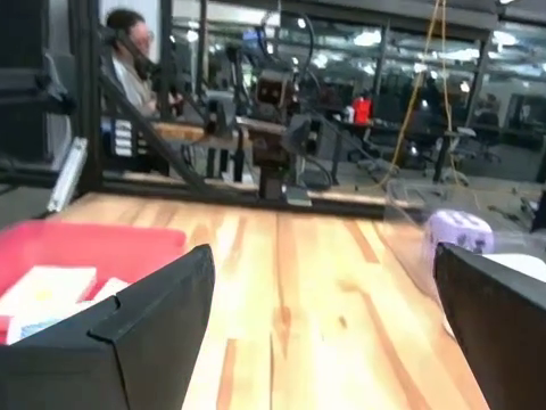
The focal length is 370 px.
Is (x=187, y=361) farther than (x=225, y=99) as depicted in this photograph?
No

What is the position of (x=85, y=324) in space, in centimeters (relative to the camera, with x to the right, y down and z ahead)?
(-3.2, 2.0, 6.6)

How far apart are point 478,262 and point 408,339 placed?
0.36m

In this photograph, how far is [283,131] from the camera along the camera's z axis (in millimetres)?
587

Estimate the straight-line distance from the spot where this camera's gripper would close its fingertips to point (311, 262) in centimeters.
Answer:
45.7

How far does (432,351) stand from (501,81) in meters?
5.04

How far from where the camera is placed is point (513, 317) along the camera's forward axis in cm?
7.1

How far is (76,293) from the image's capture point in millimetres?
390

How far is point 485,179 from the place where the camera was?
462.9cm

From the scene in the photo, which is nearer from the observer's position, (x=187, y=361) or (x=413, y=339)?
(x=187, y=361)

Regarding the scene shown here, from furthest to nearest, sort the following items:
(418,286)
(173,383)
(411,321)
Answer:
(418,286) > (411,321) > (173,383)

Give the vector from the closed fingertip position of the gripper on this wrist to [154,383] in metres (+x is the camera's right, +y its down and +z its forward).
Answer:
(-0.041, 0.016, -0.036)

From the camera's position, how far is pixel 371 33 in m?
4.20

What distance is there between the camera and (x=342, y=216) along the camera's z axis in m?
0.77

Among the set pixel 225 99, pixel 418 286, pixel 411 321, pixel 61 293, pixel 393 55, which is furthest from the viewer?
pixel 393 55

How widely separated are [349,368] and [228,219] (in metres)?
0.40

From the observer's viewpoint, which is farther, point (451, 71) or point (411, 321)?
point (451, 71)

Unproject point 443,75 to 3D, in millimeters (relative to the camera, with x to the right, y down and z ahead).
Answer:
(2071, -1572, 4371)

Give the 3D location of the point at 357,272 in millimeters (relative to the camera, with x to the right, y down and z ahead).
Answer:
(125, 99, 540)

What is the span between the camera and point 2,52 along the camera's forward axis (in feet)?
11.01

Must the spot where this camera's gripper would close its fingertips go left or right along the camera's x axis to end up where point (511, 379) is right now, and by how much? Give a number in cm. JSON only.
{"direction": "right", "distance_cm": 3.1}

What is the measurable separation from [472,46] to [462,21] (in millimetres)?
350

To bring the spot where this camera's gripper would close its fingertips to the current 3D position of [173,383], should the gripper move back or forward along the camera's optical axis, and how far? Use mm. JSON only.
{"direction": "back", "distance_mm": 28}

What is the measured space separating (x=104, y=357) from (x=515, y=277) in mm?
81

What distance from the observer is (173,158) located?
0.74 meters

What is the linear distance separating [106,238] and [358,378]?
318 millimetres

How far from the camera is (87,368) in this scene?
0.175 feet
